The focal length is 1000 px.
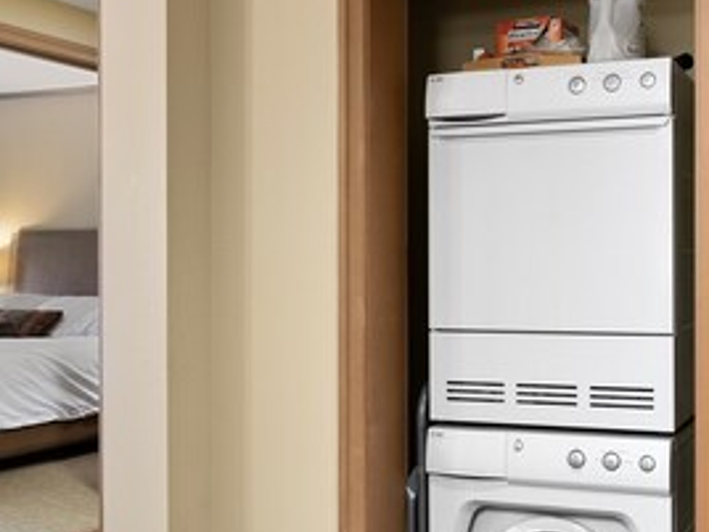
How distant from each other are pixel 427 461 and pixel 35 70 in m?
5.72

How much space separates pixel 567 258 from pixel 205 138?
0.86 metres

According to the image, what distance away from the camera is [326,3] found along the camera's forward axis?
221 cm

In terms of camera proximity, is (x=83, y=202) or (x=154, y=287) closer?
(x=154, y=287)

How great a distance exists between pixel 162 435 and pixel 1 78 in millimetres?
5821

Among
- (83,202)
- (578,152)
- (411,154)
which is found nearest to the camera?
(578,152)

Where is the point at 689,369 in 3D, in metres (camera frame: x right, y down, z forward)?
(0.74, 0.23, 2.13)

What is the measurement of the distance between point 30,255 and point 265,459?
21.0 feet

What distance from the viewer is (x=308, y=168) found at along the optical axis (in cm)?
223

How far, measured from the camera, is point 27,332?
22.5ft

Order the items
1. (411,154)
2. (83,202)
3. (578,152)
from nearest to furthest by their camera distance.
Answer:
(578,152) < (411,154) < (83,202)

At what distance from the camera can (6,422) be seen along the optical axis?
559 centimetres

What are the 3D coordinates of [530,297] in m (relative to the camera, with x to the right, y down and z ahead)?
(0.38, 0.07, 2.11)

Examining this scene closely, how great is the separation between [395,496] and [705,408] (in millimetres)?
767

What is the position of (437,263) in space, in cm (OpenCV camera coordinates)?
(19, -1, 224)

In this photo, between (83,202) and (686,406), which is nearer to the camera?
(686,406)

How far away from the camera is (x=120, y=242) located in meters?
2.30

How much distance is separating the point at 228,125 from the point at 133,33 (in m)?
0.27

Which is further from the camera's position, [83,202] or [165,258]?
[83,202]

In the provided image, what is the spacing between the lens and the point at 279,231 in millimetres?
2265

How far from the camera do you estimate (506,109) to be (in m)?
2.12

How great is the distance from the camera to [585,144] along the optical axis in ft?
6.72

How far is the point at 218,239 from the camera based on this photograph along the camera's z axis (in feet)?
7.69
